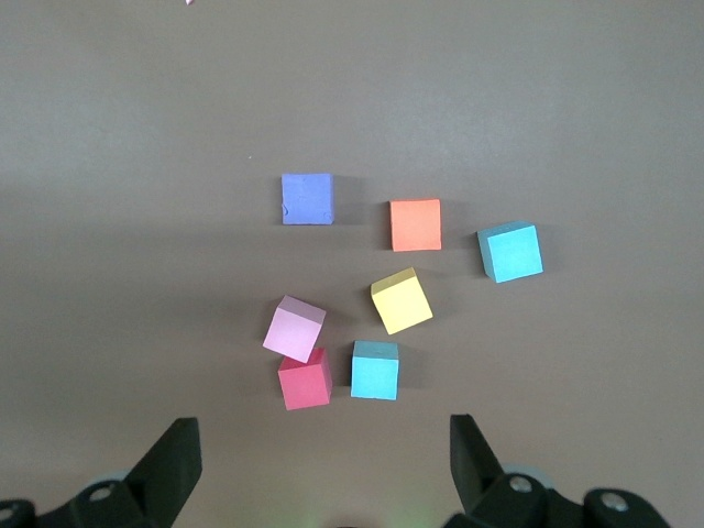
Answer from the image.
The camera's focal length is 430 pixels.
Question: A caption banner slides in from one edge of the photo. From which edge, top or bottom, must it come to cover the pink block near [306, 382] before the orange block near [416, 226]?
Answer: Bottom.

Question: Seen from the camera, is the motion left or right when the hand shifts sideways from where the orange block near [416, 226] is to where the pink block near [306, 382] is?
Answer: Left.

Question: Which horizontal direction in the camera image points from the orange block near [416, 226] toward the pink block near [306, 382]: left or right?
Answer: Left.

